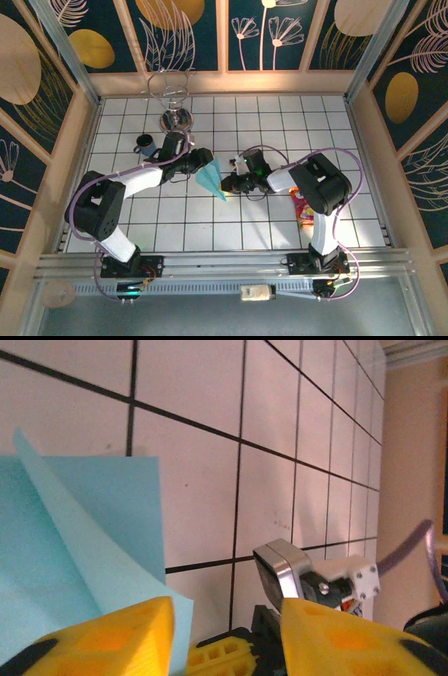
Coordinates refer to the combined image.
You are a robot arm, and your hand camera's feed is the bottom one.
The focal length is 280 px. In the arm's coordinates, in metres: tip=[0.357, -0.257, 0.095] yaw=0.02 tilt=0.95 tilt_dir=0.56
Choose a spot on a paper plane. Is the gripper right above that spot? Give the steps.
Paper plane: pixel (77, 543)
Where the gripper would land: (105, 570)
Error right in the picture ≈ -0.014 m
Error up in the picture ≈ 0.017 m
Picture right, in the arm's axes = (cos(yaw), sin(yaw)) = (cos(0.02), sin(0.02)) = (1.000, 0.020)
Picture up, in the arm's axes = (-sin(yaw), cos(yaw)) = (-0.020, 1.000)
Move = error right × picture right + error up × picture up = -0.014 × (1.000, 0.020) + 0.017 × (-0.020, 1.000) = (-0.014, 0.017) m
New position = tip + move = (0.357, -0.257) + (-0.014, 0.017) = (0.343, -0.240) m
Distance to move = √((-0.014)² + 0.017²) = 0.022 m
Lined up (within 0.02 m)? 0.022 ≥ 0.02, so no
